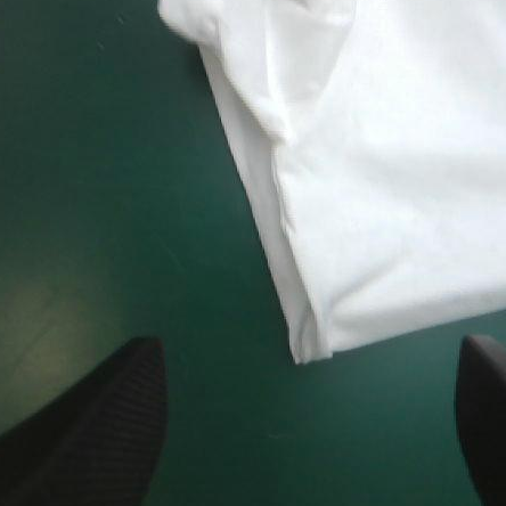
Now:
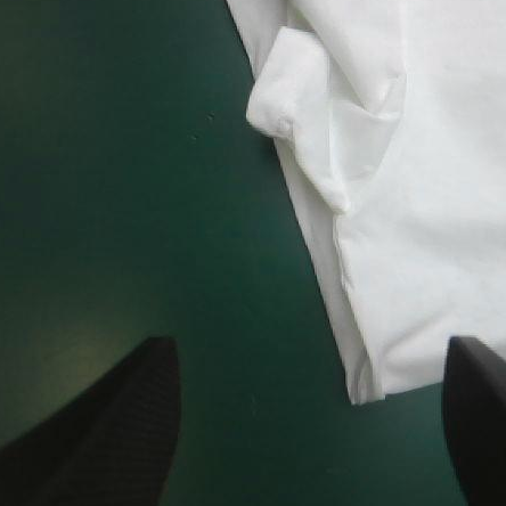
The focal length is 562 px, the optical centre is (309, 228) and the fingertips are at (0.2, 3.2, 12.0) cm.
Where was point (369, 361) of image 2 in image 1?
[313, 316]
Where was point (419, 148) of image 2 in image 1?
[374, 64]
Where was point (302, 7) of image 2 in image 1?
out of view
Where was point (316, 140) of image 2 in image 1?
[249, 48]
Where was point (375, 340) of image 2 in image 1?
[321, 292]
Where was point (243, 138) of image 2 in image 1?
[162, 46]
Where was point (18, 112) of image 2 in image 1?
out of view
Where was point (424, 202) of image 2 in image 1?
[378, 130]
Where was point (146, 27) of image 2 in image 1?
out of view
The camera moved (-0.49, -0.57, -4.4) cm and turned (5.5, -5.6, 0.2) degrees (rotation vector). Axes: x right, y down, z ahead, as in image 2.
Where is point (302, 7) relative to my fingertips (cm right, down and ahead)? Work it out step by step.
Same point in image 1: out of view, so can't triangulate
Estimated depth ≈ 27.3 cm
Right of the camera = (x − centre x) × depth / focal length = (302 − 309) × 27.3 / 562 = -0.3 cm
Down from the camera = (y − centre y) × depth / focal length = (7 − 228) × 27.3 / 562 = -10.7 cm
From the fingertips = (right, down, depth) − fingertips = (-0.3, -10.7, 27.3) − (0.2, 3.2, 12.0) = (-0.5, -13.9, 15.3) cm
Would closing now pinch that exact spot? no
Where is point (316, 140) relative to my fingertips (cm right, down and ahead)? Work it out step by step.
Same point in image 1: (249, 48)
Lens distortion: small
Corrected for the turn = (249, 48) rotated by (-5.5, 5.6, -0.2) degrees = (304, 107)
Disparity in y = 107 − 140 = -33 px
Pixels from centre = 107 − 228 = -121 px
Depth = (focal length × move down − pixels from centre × move ahead) / disparity = (562 × (-0.57) − (-121) × (-4.4)) / (-33) = (-320.34 − 532.4) / (-33) = -852.74 / (-33) = 25.8 cm
Right of the camera = (x − centre x) × depth / focal length = (316 − 309) × 25.8 / 562 = 0.3 cm
Down from the camera = (y − centre y) × depth / focal length = (140 − 228) × 25.8 / 562 = -4.0 cm
From the fingertips = (right, down, depth) − fingertips = (0.3, -4.0, 25.8) − (0.2, 3.2, 12.0) = (0.1, -7.2, 13.8) cm
Would closing now pinch that exact spot? no
